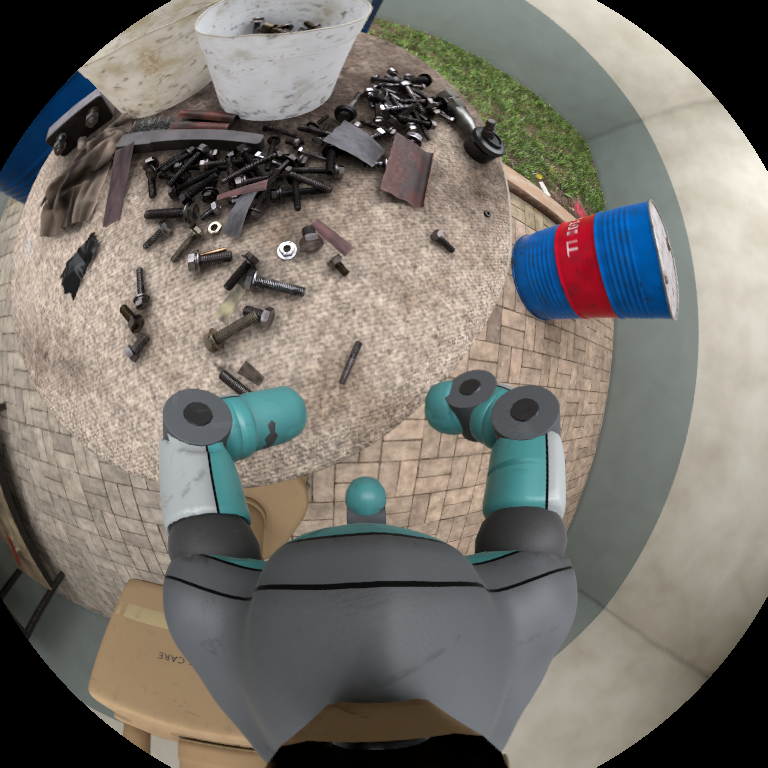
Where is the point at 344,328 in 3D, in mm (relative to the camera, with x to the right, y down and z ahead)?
(-29, -40, 187)

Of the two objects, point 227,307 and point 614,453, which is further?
point 614,453

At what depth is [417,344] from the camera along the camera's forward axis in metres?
0.209

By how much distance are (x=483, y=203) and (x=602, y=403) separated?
8.816ft

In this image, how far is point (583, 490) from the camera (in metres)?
2.087

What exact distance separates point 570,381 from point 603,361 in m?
0.679

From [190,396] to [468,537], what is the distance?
1895 millimetres

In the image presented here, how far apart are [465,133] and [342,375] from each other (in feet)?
0.959

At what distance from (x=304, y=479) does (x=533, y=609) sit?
1032mm

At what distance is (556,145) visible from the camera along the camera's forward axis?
137.5 cm

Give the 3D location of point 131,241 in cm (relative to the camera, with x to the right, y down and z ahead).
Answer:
(-19.7, -11.1, 11.6)

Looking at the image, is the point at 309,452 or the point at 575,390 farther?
the point at 575,390

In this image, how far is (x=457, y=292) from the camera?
21.5 centimetres

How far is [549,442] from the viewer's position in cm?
6.1

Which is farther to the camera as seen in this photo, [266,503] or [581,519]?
[581,519]

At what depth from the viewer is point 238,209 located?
13.9 cm

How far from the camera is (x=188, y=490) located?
0.047 metres

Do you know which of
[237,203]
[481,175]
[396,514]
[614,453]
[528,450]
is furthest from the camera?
[614,453]

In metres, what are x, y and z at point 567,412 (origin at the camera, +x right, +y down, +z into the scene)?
(1.423, 0.221, 1.703)

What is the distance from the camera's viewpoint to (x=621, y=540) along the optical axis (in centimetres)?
149.5

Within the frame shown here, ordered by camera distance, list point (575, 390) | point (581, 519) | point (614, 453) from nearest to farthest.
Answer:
1. point (575, 390)
2. point (614, 453)
3. point (581, 519)

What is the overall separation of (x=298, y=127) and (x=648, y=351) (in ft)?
9.353

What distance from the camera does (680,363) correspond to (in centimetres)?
121.2
